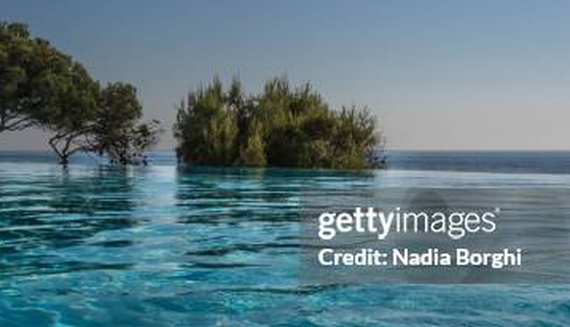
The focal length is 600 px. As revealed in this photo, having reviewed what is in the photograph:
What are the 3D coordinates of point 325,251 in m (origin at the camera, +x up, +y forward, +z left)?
(-0.95, 6.70, -0.43)

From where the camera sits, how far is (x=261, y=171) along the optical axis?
2337 cm

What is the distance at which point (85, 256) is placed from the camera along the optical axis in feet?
19.4

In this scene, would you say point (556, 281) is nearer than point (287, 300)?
No

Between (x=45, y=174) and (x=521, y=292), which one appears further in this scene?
(x=45, y=174)

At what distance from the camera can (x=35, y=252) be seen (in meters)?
5.97

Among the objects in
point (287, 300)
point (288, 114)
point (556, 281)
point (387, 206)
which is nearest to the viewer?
point (287, 300)

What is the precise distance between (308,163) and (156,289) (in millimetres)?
21562

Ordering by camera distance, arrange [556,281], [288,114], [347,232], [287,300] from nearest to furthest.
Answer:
[287,300]
[556,281]
[347,232]
[288,114]

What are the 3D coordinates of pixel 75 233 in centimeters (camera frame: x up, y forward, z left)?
(-89, 739, 264)

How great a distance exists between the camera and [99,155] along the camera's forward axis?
32.0m

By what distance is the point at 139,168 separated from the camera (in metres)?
28.2

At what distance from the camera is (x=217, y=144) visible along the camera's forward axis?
2599 cm

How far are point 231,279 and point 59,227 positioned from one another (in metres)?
3.88

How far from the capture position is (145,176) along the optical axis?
21.0 m

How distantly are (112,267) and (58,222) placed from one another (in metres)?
3.47

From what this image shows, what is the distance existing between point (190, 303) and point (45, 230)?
13.6 feet

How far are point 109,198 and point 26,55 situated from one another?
1915 cm

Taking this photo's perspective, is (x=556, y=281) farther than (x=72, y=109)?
No

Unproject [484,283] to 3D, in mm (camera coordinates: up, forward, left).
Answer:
(-999, 5349, -1659)

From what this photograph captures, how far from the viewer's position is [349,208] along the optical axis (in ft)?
35.6

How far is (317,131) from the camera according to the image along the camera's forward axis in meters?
26.6

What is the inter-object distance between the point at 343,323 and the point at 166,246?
313 centimetres
